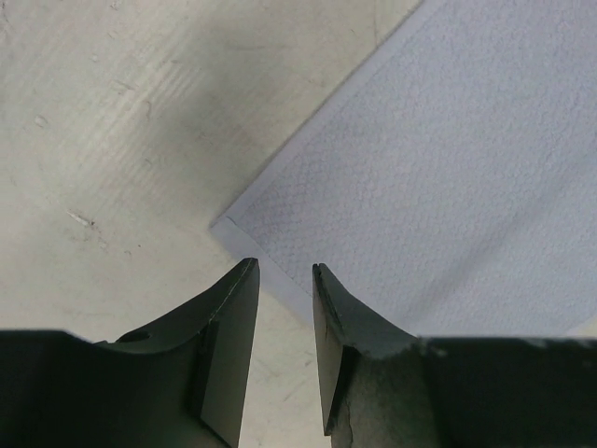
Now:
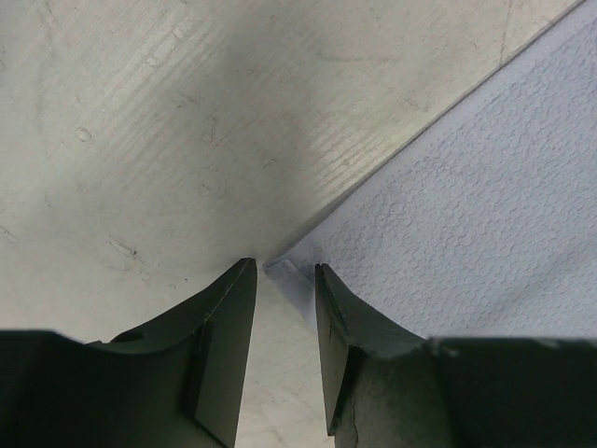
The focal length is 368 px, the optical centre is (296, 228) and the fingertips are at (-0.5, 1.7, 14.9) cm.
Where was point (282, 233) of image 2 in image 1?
[218, 198]
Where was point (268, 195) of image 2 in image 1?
[202, 165]
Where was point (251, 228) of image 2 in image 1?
[191, 194]
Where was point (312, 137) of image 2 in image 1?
[232, 113]
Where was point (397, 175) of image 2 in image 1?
[310, 138]
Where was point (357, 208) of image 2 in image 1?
[281, 169]
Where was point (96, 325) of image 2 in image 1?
[62, 293]
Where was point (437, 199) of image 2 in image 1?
[347, 157]
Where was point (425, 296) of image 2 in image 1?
[352, 247]
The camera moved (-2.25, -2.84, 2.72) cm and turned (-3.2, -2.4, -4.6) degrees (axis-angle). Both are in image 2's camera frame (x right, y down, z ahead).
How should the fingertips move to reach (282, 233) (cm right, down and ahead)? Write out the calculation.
Match in image 1: (218, 198)
Lens distortion: small
Without the rotation = (218, 198) rotated by (3.2, 2.4, 4.6) degrees = (237, 172)
Disparity in y = 172 − 233 = -61 px
Pixels from centre = 172 − 228 = -56 px
Depth = (focal length × move down − pixels from centre × move ahead) ÷ disparity = (368 × (-2.84) − (-56) × 2.72) ÷ (-61) = (-1045.12 − (-152.32)) ÷ (-61) = -892.8 ÷ (-61) = 14.6 cm
Right of the camera = (x − centre x) × depth ÷ focal length = (282 − 296) × 14.6 ÷ 368 = -0.6 cm
Down from the camera = (y − centre y) × depth ÷ focal length = (233 − 228) × 14.6 ÷ 368 = 0.2 cm
Offset = (right, down, depth) − fingertips = (-0.6, 0.2, 14.6) − (-0.5, 1.7, 14.9) = (-0.1, -1.5, -0.3) cm
If I closed now, would that point be between the fingertips? maybe
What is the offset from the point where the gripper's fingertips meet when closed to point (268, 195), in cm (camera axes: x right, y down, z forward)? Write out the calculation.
Match in image 1: (202, 165)
Lens distortion: small
Without the rotation = (202, 165) rotated by (3.2, 2.4, 4.6) degrees = (223, 138)
Disparity in y = 138 − 195 = -57 px
Pixels from centre = 138 − 228 = -90 px
Depth = (focal length × move down − pixels from centre × move ahead) ÷ disparity = (368 × (-2.84) − (-90) × 2.72) ÷ (-57) = (-1045.12 − (-244.8)) ÷ (-57) = -800.32 ÷ (-57) = 14.0 cm
Right of the camera = (x − centre x) × depth ÷ focal length = (268 − 296) × 14.0 ÷ 368 = -1.1 cm
Down from the camera = (y − centre y) × depth ÷ focal length = (195 − 228) × 14.0 ÷ 368 = -1.3 cm
Offset = (right, down, depth) − fingertips = (-1.1, -1.3, 14.0) − (-0.5, 1.7, 14.9) = (-0.6, -3.0, -0.9) cm
If I closed now, would that point be between the fingertips? no
